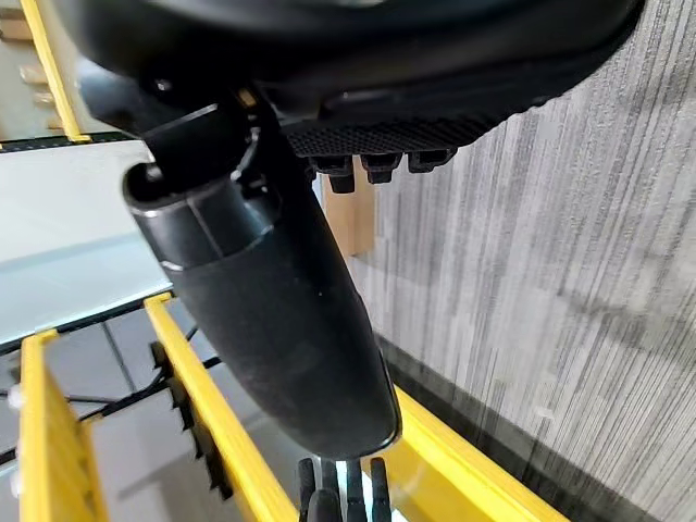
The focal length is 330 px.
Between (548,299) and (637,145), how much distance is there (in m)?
0.304

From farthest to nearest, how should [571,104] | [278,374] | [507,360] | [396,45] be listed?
1. [507,360]
2. [571,104]
3. [278,374]
4. [396,45]

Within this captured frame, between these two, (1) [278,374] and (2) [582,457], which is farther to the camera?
(2) [582,457]

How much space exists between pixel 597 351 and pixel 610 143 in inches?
14.80

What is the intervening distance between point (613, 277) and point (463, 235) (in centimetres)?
29.3

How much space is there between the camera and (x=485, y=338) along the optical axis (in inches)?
32.06

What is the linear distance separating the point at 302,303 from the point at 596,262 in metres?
0.687

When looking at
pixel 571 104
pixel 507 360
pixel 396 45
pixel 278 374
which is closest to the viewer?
pixel 396 45

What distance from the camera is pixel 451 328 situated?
0.887 m

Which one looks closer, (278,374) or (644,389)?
(278,374)

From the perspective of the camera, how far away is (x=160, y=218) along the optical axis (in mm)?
61

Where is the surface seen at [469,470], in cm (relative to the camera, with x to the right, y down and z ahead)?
(26.1, 43.1, 70.5)

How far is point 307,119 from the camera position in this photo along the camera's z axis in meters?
0.064

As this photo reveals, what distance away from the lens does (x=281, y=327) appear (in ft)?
0.250

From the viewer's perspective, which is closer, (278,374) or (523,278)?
(278,374)

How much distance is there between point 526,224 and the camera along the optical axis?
0.663 m

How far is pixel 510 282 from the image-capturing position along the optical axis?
0.726 meters

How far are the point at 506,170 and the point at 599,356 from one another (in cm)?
40.0

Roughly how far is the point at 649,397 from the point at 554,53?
781 mm

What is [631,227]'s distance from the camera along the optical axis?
1.765 ft

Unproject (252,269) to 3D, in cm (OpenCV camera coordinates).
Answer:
(-1.9, 0.0, 6.8)

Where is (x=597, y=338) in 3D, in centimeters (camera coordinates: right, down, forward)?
(47.3, 13.3, 62.5)

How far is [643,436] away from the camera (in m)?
0.606
